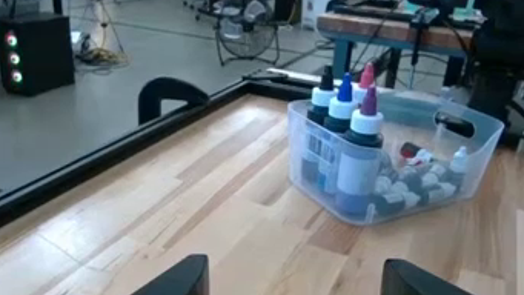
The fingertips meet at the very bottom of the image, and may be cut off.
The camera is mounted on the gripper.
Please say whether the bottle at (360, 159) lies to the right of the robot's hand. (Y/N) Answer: Y
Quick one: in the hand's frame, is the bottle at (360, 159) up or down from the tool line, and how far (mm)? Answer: The up/down move of the end effector in its own frame that lines it up with the bottle at (360, 159) is 65 millimeters down.
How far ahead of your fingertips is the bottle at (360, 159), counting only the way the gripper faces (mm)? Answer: In the gripper's forward direction, the gap from the tips to the bottle at (360, 159) measures 333 millimeters.
